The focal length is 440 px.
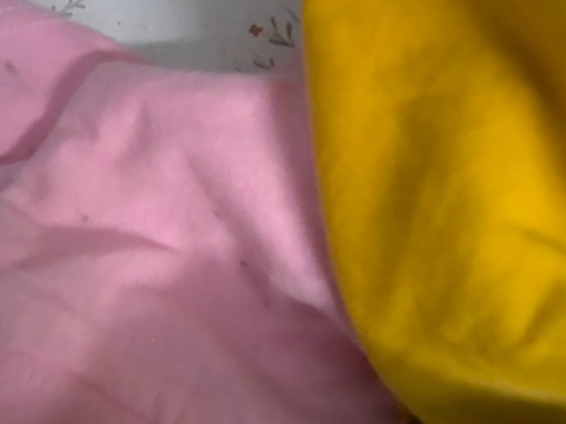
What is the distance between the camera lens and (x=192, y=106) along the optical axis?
89 mm

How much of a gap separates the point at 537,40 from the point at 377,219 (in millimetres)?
32

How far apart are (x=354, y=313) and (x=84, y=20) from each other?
101 mm

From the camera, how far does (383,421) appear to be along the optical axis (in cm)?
9.9

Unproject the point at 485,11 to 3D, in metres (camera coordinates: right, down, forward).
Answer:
(0.028, -0.028, 0.071)

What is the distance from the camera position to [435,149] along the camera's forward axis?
74 millimetres

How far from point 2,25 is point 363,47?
8.5 cm

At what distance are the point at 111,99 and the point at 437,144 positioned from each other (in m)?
0.062

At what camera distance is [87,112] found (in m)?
0.088

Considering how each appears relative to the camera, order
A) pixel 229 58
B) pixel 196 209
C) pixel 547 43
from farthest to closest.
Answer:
pixel 229 58, pixel 196 209, pixel 547 43

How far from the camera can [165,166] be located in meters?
0.090

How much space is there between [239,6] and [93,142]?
2.79 inches

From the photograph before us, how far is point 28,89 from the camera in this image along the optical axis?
0.311 ft

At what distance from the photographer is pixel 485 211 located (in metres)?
0.073

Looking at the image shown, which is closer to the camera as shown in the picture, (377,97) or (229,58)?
(377,97)

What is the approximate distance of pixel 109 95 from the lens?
0.293ft

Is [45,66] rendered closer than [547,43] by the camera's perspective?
No

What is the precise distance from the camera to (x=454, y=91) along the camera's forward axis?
73 millimetres

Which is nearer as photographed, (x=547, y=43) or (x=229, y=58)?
(x=547, y=43)

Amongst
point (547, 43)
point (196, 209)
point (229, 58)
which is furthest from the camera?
point (229, 58)

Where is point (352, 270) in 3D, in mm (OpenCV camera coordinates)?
(11, 9, 83)

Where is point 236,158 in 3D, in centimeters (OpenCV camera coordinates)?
(-1.0, -1.0, 9.0)
